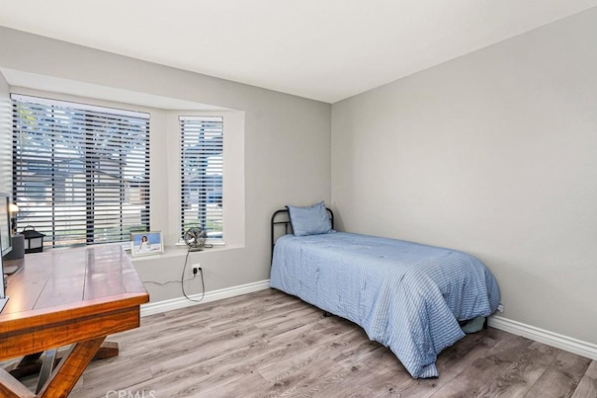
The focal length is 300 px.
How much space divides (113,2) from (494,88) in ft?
9.86

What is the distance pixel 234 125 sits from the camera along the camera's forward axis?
3575 millimetres

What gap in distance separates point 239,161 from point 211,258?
3.76 feet

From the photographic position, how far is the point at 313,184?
411cm

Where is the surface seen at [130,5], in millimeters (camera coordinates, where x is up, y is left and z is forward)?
(1306, 1129, 2010)

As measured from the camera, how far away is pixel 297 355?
2.24m

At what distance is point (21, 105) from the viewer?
103 inches

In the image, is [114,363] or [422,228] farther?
[422,228]

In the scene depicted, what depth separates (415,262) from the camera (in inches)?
90.4

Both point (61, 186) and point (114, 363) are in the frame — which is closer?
point (114, 363)

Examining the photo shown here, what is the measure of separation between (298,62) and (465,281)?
2.41 meters

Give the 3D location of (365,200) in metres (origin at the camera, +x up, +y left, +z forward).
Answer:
(-0.02, -0.84, 3.82)

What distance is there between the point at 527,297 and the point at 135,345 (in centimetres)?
312

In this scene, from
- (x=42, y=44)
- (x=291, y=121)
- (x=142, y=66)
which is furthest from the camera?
(x=291, y=121)

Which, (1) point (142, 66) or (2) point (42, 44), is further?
(1) point (142, 66)

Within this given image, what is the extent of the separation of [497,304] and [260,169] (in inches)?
106

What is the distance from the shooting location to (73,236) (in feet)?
9.51

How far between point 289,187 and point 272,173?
301 millimetres

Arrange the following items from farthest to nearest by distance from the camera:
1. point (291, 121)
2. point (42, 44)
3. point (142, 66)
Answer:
point (291, 121)
point (142, 66)
point (42, 44)

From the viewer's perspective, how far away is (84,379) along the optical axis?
6.31 feet

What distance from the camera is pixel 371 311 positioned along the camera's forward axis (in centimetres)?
233

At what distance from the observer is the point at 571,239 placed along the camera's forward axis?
2.23 metres

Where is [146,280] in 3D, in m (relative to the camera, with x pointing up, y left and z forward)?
(-0.80, 1.49, 2.97)
